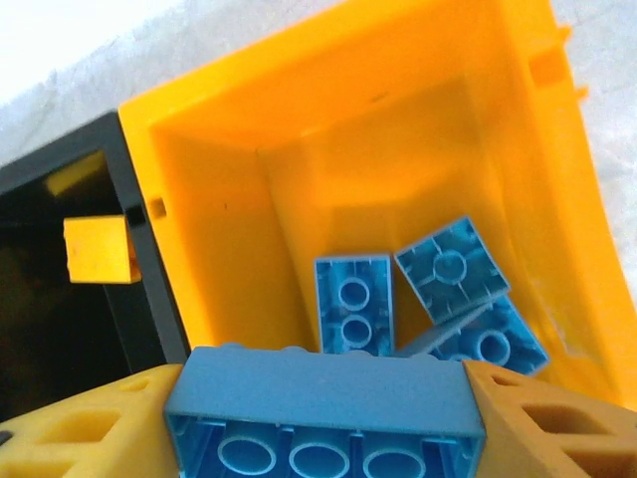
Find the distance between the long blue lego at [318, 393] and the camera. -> The long blue lego at [318, 393] sits 7.3 cm from the camera.
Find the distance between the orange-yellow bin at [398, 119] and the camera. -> The orange-yellow bin at [398, 119] sits 17.0 cm from the camera.
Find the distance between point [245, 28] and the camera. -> Point [245, 28] sits 18.8 cm from the camera.
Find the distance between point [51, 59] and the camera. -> Point [51, 59] sits 22.5 cm from the camera.
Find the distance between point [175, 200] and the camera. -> Point [175, 200] sits 12.3 cm from the camera.
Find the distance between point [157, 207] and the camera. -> Point [157, 207] sits 12.4 cm from the camera.
